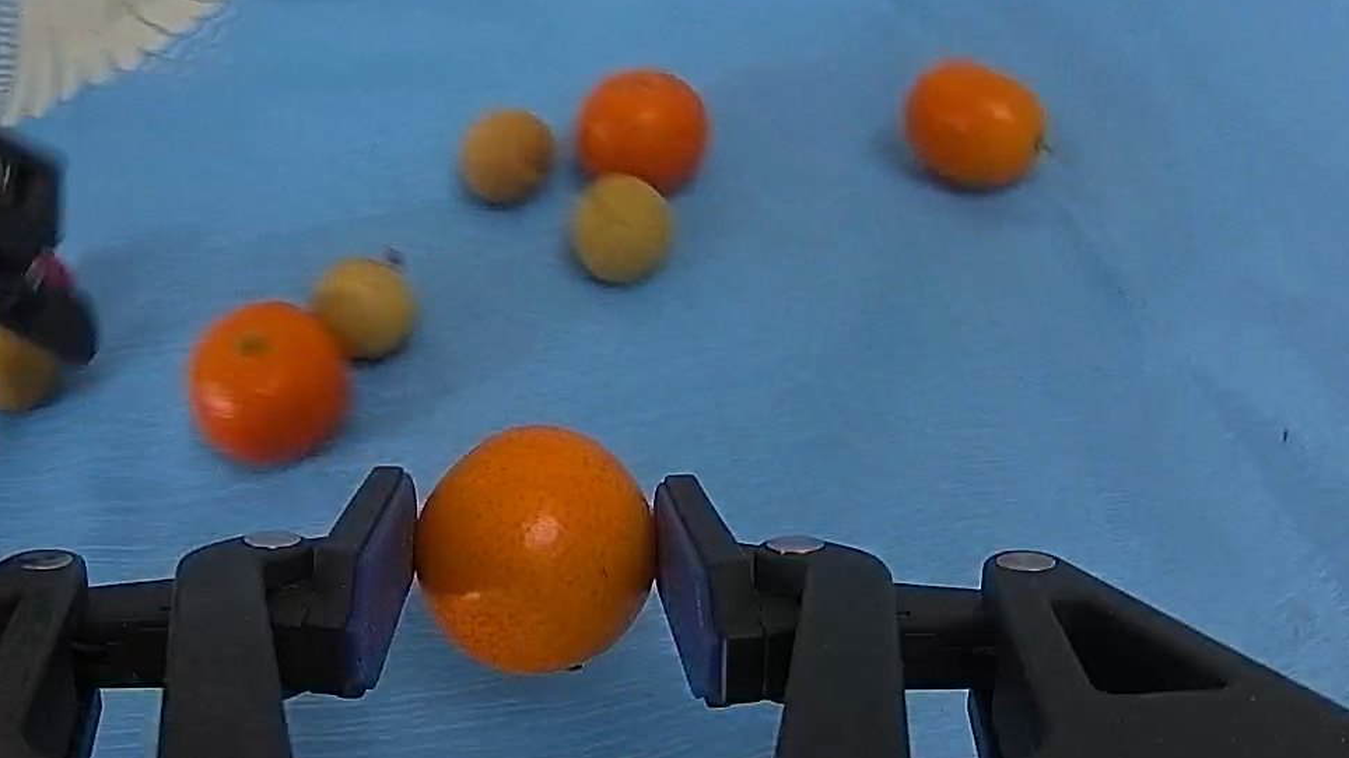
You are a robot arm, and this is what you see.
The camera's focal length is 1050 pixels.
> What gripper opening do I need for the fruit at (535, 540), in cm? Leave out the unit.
3.1
